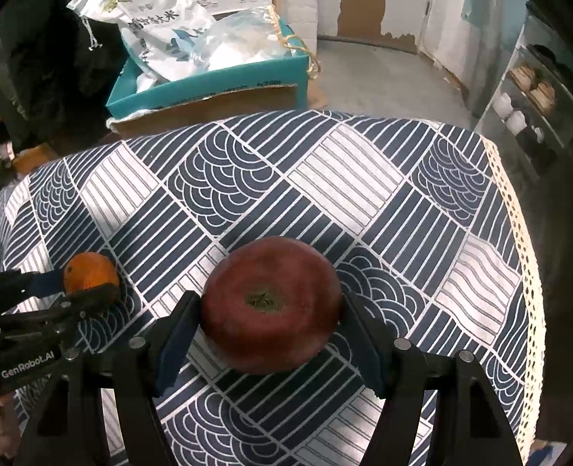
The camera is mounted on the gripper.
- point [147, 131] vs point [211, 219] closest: point [211, 219]
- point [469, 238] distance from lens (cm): 16.0
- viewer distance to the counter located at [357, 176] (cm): 18.4
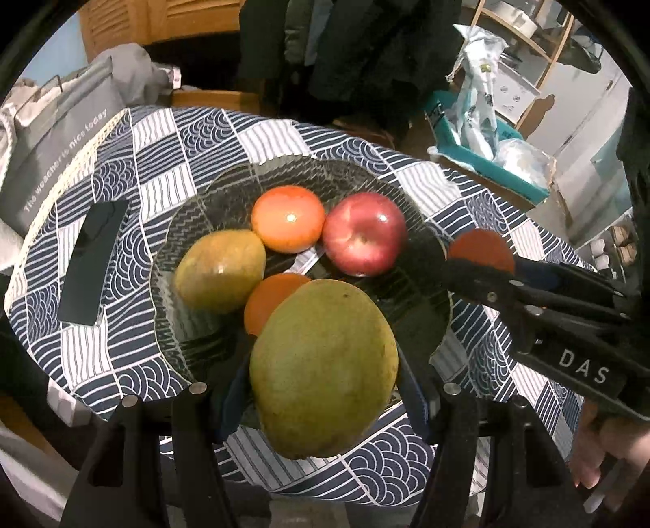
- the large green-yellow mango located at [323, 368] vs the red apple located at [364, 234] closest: large green-yellow mango
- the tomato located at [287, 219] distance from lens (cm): 19.9
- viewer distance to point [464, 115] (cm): 41.0
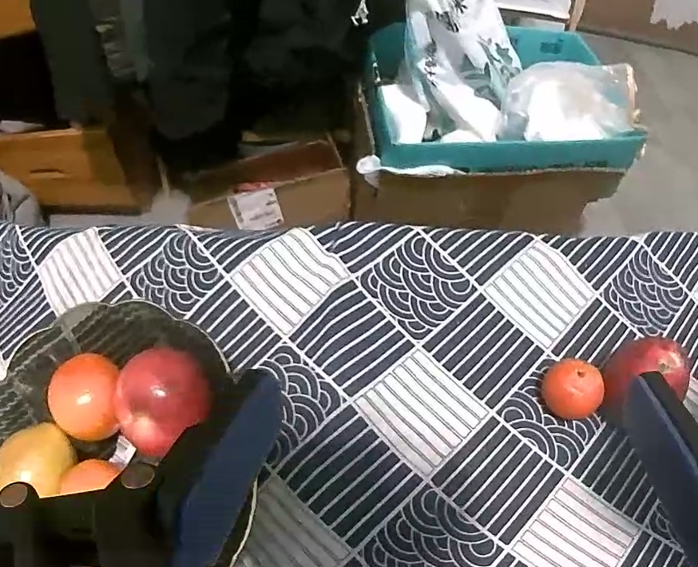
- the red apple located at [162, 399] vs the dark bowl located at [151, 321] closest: red apple
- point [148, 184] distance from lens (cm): 90.8
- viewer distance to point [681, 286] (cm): 38.0
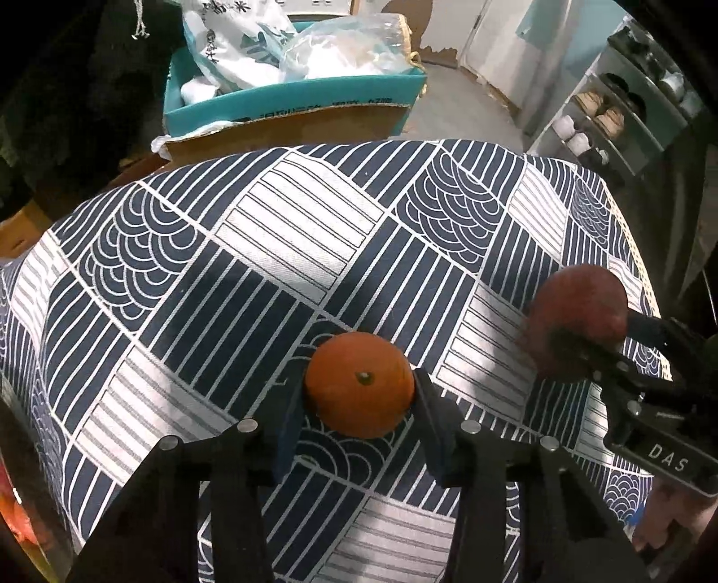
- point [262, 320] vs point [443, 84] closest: point [262, 320]
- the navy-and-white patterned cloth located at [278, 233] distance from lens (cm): 14.4
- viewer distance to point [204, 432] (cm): 10.9
